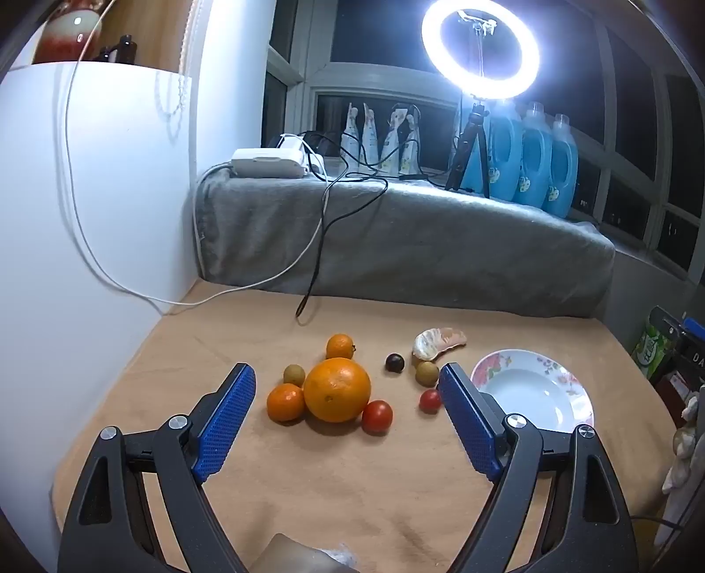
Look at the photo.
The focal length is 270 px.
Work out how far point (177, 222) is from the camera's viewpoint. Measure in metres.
It's roughly 0.365 m from the lens.
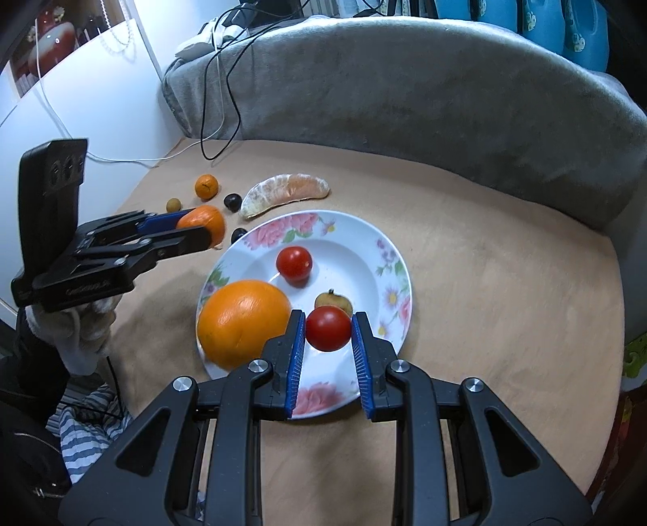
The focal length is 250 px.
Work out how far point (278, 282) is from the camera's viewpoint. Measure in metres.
It's roughly 0.229 m from the lens.
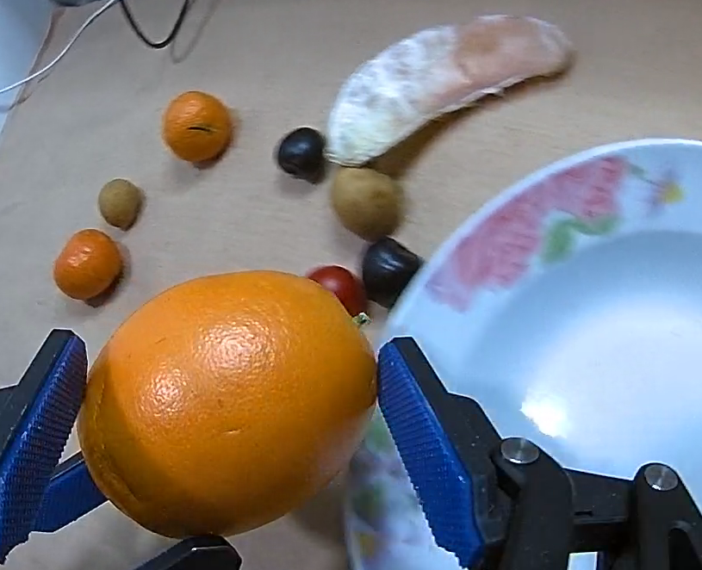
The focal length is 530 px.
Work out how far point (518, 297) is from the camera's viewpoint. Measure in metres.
It's roughly 0.169 m from the lens.
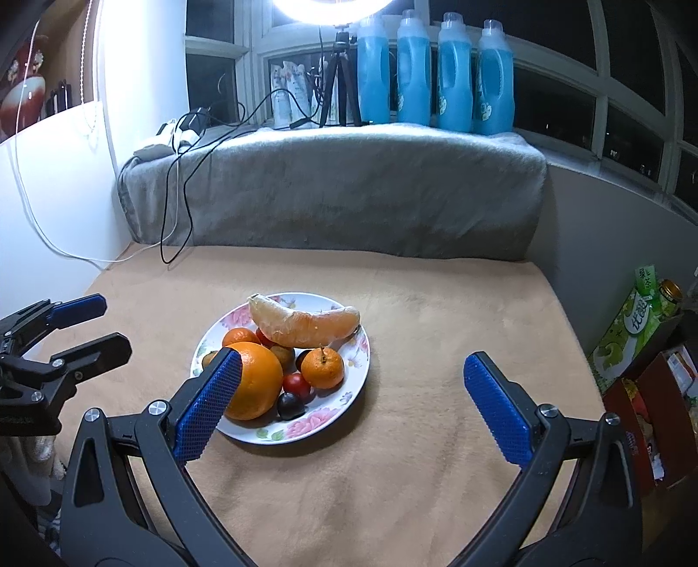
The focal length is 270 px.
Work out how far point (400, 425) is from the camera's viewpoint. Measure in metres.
It's roughly 0.199 m from the lens.
